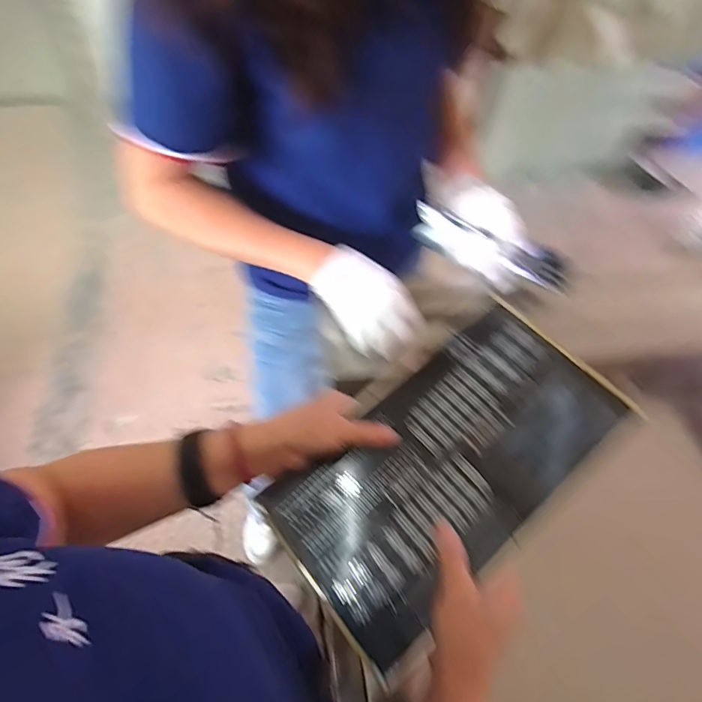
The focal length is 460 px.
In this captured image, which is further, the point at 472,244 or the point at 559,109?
the point at 559,109

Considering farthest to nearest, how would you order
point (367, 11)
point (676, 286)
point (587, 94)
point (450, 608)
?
point (587, 94)
point (676, 286)
point (367, 11)
point (450, 608)

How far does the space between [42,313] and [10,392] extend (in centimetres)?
31.0

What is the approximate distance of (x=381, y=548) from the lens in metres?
0.413

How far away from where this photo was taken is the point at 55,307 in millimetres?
1727

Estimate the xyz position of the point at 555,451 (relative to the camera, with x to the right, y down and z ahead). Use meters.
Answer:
(0.190, 0.093, 0.429)

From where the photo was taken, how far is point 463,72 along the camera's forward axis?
1.909 metres

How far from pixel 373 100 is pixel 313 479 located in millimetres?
402

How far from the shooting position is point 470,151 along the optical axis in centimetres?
211.6

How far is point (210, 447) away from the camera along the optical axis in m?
0.415

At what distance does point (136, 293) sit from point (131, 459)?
1.507 meters

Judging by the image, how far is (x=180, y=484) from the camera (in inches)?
16.30

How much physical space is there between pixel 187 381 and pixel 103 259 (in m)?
0.565

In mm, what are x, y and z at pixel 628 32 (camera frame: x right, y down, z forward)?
(1143, -1310, 1900)

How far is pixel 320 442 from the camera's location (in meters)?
0.431

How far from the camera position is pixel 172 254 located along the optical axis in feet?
5.805

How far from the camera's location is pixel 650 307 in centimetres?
67.0

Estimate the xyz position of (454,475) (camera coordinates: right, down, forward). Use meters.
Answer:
(0.097, 0.116, 0.431)

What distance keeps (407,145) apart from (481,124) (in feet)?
5.747

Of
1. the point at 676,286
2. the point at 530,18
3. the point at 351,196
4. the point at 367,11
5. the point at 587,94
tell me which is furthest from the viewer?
the point at 587,94

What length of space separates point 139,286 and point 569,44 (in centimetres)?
199.2

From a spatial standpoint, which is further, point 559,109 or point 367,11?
point 559,109
